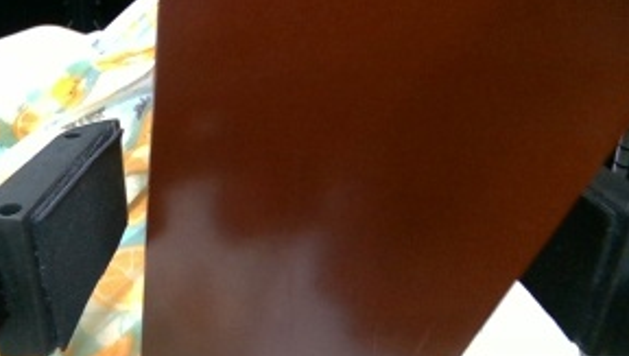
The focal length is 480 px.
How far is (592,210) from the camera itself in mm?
80

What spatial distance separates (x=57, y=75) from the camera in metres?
0.24

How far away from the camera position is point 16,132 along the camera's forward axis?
9.57 inches

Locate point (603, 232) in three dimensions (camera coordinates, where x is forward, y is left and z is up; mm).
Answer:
(78, -44, -8)

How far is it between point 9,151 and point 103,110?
0.208 feet

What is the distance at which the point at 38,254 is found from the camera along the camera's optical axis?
63 millimetres

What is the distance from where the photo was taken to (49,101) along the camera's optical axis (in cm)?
24.6

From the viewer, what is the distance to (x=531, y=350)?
0.974ft

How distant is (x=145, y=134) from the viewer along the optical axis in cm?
28.0

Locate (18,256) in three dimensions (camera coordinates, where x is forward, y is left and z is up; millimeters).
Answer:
(62, 40, -11)

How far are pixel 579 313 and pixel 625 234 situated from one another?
0.02 m

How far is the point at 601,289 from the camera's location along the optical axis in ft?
0.26

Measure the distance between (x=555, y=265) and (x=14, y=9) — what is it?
143.4 centimetres

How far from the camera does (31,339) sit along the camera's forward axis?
67mm

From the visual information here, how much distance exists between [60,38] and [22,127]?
33.3cm

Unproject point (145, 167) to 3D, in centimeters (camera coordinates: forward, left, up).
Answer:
(28.4, 10.5, 0.7)
